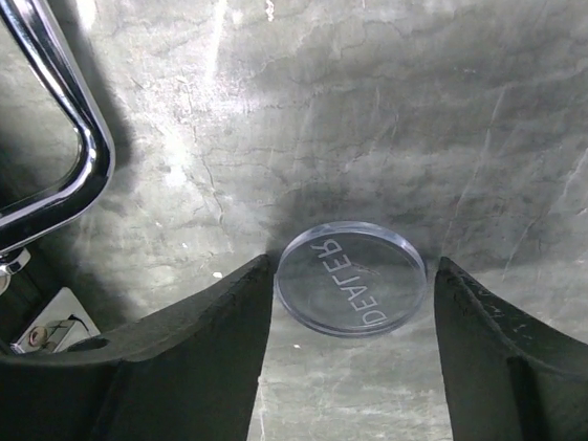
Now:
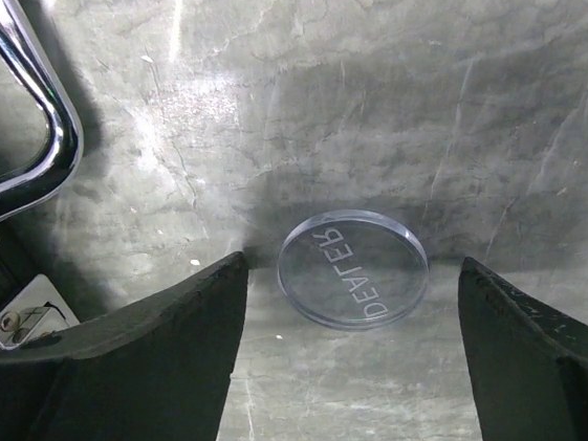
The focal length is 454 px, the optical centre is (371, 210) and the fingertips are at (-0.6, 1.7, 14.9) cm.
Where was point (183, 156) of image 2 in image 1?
[213, 173]
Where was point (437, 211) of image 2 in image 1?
[461, 228]
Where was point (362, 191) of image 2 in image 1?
[388, 209]
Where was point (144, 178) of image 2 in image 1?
[171, 194]
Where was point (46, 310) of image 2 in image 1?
[71, 323]
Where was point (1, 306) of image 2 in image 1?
[29, 321]
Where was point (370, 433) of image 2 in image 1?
[380, 436]
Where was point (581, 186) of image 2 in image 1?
out of view
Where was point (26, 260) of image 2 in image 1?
[49, 273]
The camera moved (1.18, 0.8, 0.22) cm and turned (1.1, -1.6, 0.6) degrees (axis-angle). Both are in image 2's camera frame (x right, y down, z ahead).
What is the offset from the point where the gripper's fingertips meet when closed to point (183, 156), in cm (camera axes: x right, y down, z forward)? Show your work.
In image 1: (213, 173)
Lens distortion: small
Corrected for the turn = (213, 173) rotated by (-1.1, 1.6, -0.6) degrees = (227, 184)
Parallax in x = 227 - 183 = 44 px
Pixels from centre = 227 - 371 = -144 px
Depth = (focal length * move right - pixels from centre * move ahead) / parallax = (454 * 1.18 - (-144) * 0.22) / 44 = (535.72 - (-31.68)) / 44 = 567.4 / 44 = 12.9 cm
Right of the camera = (x - centre x) * depth / focal length = (183 - 371) * 12.9 / 454 = -5.3 cm
Down from the camera = (y - centre y) * depth / focal length = (156 - 210) * 12.9 / 454 = -1.5 cm
Offset = (right, down, depth) - fingertips = (-5.3, -1.5, 12.9) - (-0.6, 1.7, 14.9) = (-4.7, -3.2, -2.0) cm
Between the fingers? no
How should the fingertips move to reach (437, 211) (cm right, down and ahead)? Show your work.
In image 1: (461, 228)
Lens distortion: small
Corrected for the turn = (461, 228) rotated by (-1.1, 1.6, -0.6) degrees = (475, 236)
Parallax in x = 475 - 437 = 38 px
Pixels from centre = 475 - 371 = 104 px
Depth = (focal length * move right - pixels from centre * move ahead) / parallax = (454 * 1.18 - 104 * 0.22) / 38 = (535.72 - 22.88) / 38 = 512.84 / 38 = 13.5 cm
Right of the camera = (x - centre x) * depth / focal length = (437 - 371) * 13.5 / 454 = 2.0 cm
Down from the camera = (y - centre y) * depth / focal length = (211 - 210) * 13.5 / 454 = 0.0 cm
Offset = (right, down, depth) - fingertips = (2.0, 0.0, 13.5) - (-0.6, 1.7, 14.9) = (2.6, -1.7, -1.4) cm
Between the fingers? no
